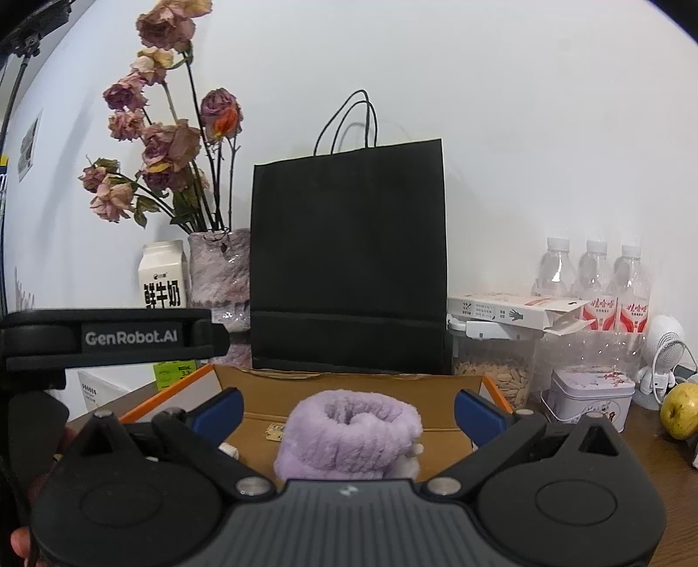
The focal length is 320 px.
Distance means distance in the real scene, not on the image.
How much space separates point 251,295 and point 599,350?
475mm

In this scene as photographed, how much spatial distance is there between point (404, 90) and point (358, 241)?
27.3cm

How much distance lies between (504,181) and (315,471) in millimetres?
423

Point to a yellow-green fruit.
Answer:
(680, 410)

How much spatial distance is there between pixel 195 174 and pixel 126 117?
0.187m

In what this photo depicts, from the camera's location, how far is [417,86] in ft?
1.292

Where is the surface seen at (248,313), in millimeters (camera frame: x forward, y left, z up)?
(438, 142, 2)

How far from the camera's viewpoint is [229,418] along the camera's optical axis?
0.362 ft

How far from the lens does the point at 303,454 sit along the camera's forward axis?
0.163 m

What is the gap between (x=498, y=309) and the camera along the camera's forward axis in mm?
317

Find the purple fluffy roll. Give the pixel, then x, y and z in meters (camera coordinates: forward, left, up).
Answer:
[349,436], at (0.162, 0.001, -0.064)

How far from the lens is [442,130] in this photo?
400 mm

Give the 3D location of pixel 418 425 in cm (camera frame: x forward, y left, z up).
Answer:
(19.9, -4.4, -7.2)

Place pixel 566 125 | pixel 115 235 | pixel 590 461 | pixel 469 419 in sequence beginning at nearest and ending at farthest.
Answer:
pixel 590 461, pixel 469 419, pixel 566 125, pixel 115 235

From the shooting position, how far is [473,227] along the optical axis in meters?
0.416

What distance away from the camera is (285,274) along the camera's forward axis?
0.396 metres

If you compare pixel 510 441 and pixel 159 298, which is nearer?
pixel 510 441

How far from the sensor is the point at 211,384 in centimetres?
36.0

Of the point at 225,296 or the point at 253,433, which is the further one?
the point at 225,296
